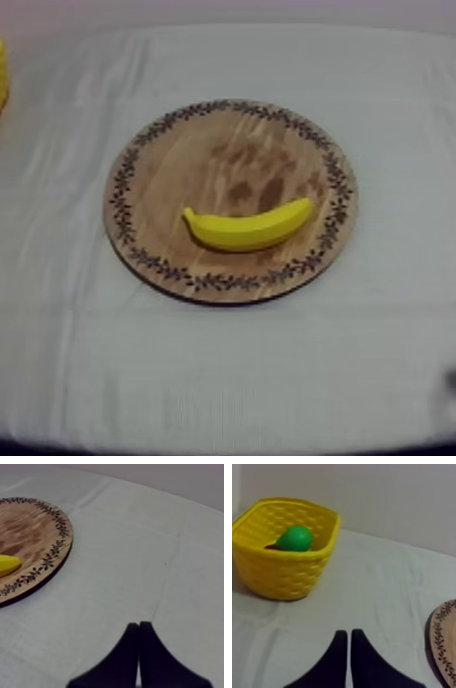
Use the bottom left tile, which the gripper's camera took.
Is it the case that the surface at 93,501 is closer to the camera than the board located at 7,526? no
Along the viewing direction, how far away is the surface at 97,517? The depth is 46.7 centimetres.
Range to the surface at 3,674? Roughly 23.5 centimetres from the viewpoint.
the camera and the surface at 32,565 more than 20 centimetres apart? yes
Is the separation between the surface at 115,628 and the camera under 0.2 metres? no
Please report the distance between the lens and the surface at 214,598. It's about 35.1 centimetres away.
